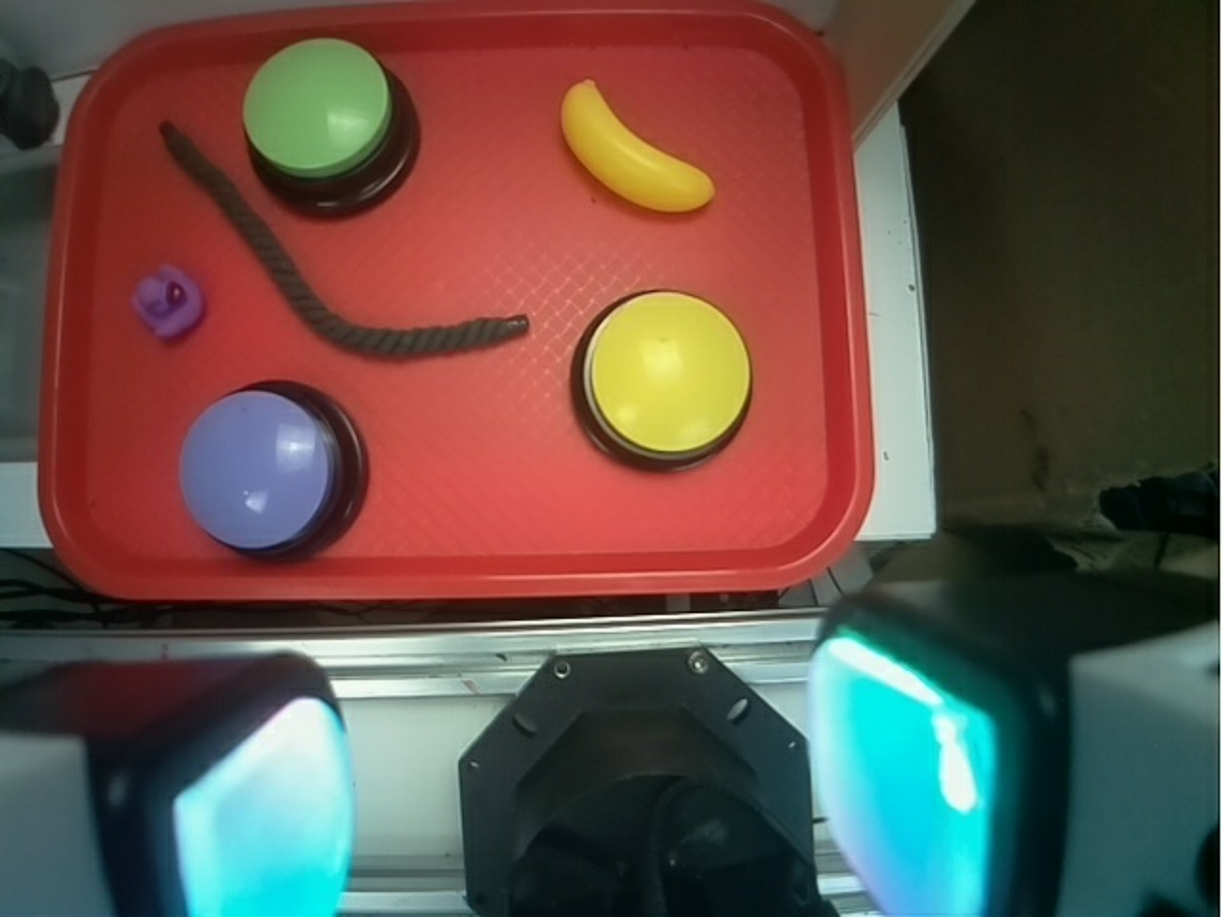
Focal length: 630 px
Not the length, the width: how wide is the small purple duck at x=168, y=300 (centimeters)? Just about 3.1 centimeters.
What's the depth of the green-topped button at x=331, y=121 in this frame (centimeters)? The green-topped button at x=331, y=121 sits about 28.1 centimeters away.
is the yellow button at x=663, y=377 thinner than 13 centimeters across Yes.
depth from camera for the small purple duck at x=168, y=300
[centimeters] Somewhere near 29.8 centimeters.
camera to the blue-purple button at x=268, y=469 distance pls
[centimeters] 27.0 centimeters from the camera.
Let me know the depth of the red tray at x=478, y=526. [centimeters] That's 30.5 centimeters.
